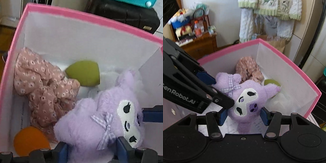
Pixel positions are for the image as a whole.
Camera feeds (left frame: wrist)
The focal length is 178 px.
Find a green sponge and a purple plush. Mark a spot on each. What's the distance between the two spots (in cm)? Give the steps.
Green sponge: pixel (84, 73), depth ≈ 26.1 cm
Purple plush: pixel (91, 125), depth ≈ 14.5 cm
Difference in the image plane ≈ 6.2 cm
Depth difference = 26.1 - 14.5 = 11.6 cm
Straight-line distance = sqrt(difference in the image plane^2 + depth difference^2) = sqrt(6.2^2 + 11.6^2) = 13.2 cm
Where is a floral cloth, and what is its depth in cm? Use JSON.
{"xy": [41, 89], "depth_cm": 19.9}
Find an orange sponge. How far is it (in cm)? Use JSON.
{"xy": [30, 141], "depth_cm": 18.2}
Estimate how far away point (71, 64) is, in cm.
27.3
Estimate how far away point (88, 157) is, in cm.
13.9
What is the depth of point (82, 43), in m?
0.239
